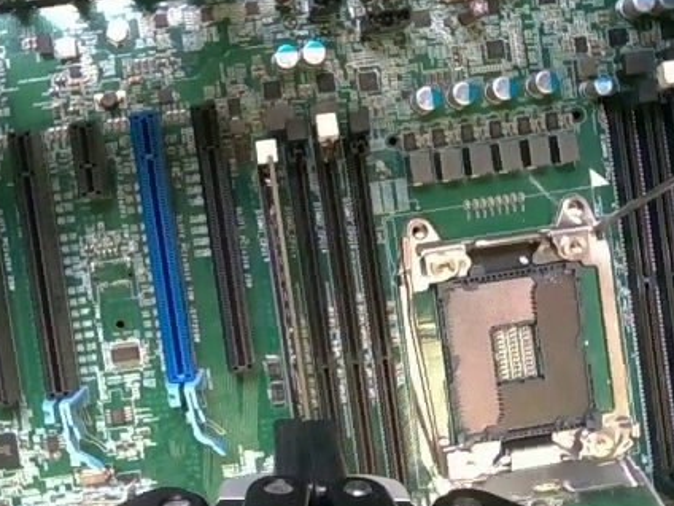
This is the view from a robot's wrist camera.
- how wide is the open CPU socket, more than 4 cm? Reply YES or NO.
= YES
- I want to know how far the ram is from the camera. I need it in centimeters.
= 21.6
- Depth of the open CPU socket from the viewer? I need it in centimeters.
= 22.0
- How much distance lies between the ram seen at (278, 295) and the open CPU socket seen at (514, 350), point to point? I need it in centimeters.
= 8.6
